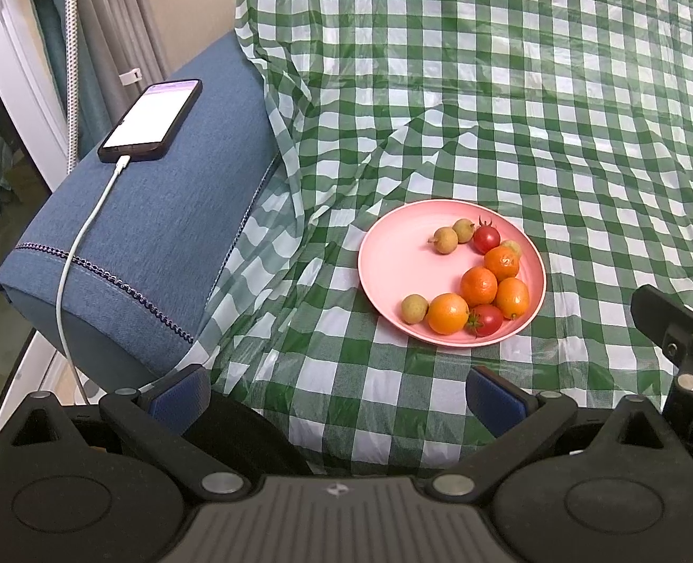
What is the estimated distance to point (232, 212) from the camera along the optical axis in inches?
16.22

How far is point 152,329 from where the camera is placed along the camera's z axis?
0.911 ft

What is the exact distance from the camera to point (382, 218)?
43.5 cm

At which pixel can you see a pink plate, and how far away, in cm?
(393, 264), 41.9 cm

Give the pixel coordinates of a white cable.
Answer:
(63, 275)

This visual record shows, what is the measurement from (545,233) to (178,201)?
416mm

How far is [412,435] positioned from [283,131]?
37.7 cm

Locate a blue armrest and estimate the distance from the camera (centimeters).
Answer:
(149, 248), 29.0 centimeters

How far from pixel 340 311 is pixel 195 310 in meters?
0.142

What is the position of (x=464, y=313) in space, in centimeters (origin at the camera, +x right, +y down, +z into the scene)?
(10.8, 3.0, 34.7)

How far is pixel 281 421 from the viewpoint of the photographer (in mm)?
334

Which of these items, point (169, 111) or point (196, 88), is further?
point (196, 88)

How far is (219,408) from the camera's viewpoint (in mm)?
317

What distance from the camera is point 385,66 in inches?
23.83

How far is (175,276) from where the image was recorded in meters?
0.311

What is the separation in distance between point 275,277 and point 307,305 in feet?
0.146

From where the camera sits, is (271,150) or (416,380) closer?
(416,380)

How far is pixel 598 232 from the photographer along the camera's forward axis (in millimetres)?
434

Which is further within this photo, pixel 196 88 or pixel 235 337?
pixel 196 88

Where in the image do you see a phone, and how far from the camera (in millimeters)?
(151, 119), 354 millimeters

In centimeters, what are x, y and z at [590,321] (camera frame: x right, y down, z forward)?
(25.6, 4.3, 35.4)

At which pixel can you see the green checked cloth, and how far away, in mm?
[509,78], 584 mm
